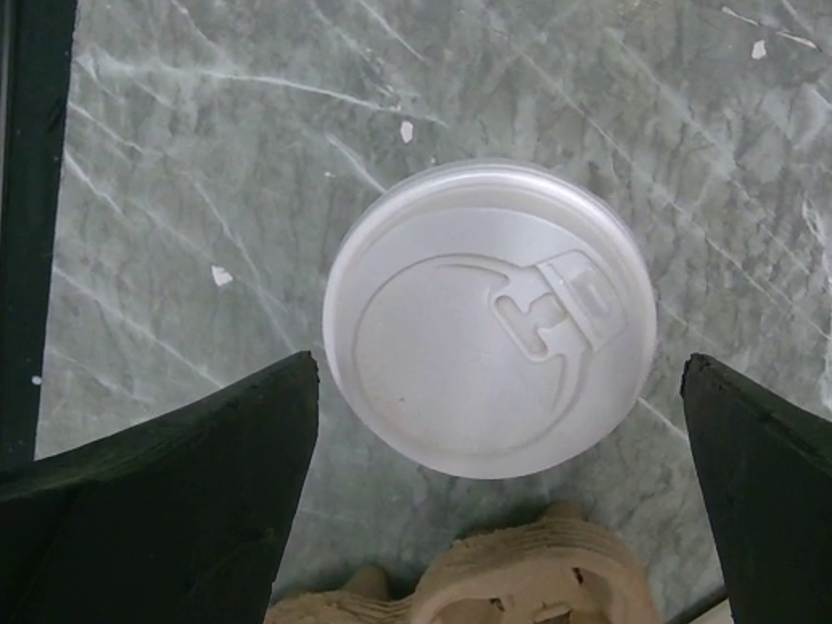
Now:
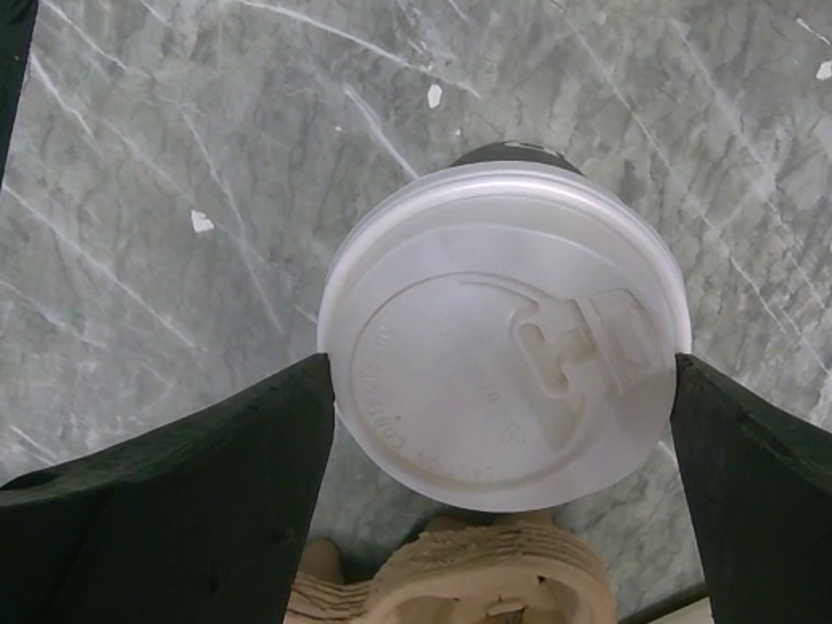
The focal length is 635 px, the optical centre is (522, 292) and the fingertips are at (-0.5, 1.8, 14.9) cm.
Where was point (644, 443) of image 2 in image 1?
[624, 396]
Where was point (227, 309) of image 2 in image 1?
[254, 353]
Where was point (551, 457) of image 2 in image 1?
[544, 419]
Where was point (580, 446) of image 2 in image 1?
[567, 404]
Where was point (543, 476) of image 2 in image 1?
[539, 438]
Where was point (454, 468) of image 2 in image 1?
[459, 441]
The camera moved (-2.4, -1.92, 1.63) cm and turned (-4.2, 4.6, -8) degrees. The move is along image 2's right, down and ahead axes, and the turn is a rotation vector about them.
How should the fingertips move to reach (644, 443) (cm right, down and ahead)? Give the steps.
In image 1: (624, 396)
Lens distortion: small
Corrected for the turn = (624, 396) rotated by (4.2, -4.6, 8) degrees = (560, 357)
Disparity in y = 357 - 443 = -86 px
Pixels from centre = 357 - 292 = 65 px
Depth = (focal length * move down - pixels from centre * move ahead) / disparity = (635 * (-1.92) - 65 * 1.63) / (-86) = (-1219.2 - 105.95) / (-86) = -1325.15 / (-86) = 15.4 cm
Right of the camera = (x - centre x) * depth / focal length = (644 - 522) * 15.4 / 635 = 3.0 cm
Down from the camera = (y - centre y) * depth / focal length = (443 - 292) * 15.4 / 635 = 3.7 cm
From the fingertips = (right, down, depth) - fingertips = (3.0, 3.7, 15.4) - (-0.5, 1.8, 14.9) = (3.5, 1.9, 0.5) cm
If I closed now, would that point be between the fingertips? maybe
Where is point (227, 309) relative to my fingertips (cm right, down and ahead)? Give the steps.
In image 1: (254, 353)
Lens distortion: small
Corrected for the turn = (254, 353) rotated by (4.2, -4.6, 8) degrees = (190, 265)
Disparity in y = 265 - 309 = -44 px
Pixels from centre = 265 - 292 = -27 px
Depth = (focal length * move down - pixels from centre * move ahead) / disparity = (635 * (-1.92) - (-27) * 1.63) / (-44) = (-1219.2 - (-44.01)) / (-44) = -1175.19 / (-44) = 26.7 cm
Right of the camera = (x - centre x) * depth / focal length = (227 - 522) * 26.7 / 635 = -12.4 cm
Down from the camera = (y - centre y) * depth / focal length = (309 - 292) * 26.7 / 635 = 0.7 cm
From the fingertips = (right, down, depth) - fingertips = (-12.4, 0.7, 26.7) - (-0.5, 1.8, 14.9) = (-11.9, -1.1, 11.8) cm
If I closed now, would that point be between the fingertips? no
